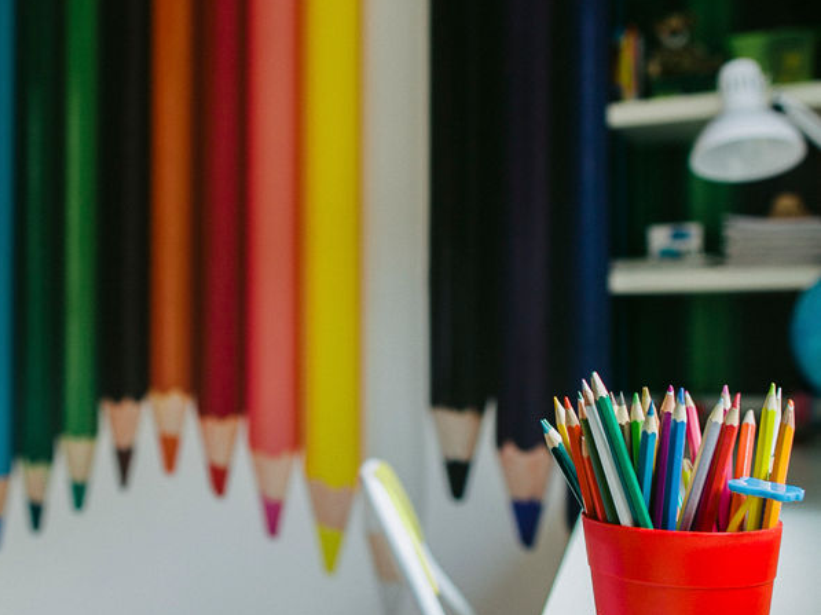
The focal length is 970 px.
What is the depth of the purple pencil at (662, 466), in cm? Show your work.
Edges: (670, 388), (654, 527)
True size parallel to the image plane ≈ 9.2 cm
Size in the image = √((670 − 654)² + (527 − 388)²) = 140 px
Distance = focal length × true size ÷ size in the image = 970 × 9.2 ÷ 140 = 63.7 cm
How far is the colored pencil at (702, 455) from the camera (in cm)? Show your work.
Edges: (722, 396), (683, 530)
True size parallel to the image plane ≈ 9.0 cm
Size in the image = √((722 − 683)² + (530 − 396)²) = 140 px
Distance = focal length × true size ÷ size in the image = 970 × 9.0 ÷ 140 = 62.4 cm
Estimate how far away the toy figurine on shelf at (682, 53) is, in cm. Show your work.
Edges: (681, 11), (681, 94)
True size parallel to the image plane ≈ 16.4 cm
Size in the image = 94 − 11 = 83 px
Distance = focal length × true size ÷ size in the image = 970 × 16.4 ÷ 83 = 191.7 cm
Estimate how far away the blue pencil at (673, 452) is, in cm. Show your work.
Edges: (682, 390), (670, 529)
True size parallel to the image plane ≈ 9.1 cm
Size in the image = √((682 − 670)² + (529 − 390)²) = 140 px
Distance = focal length × true size ÷ size in the image = 970 × 9.1 ÷ 140 = 63.0 cm
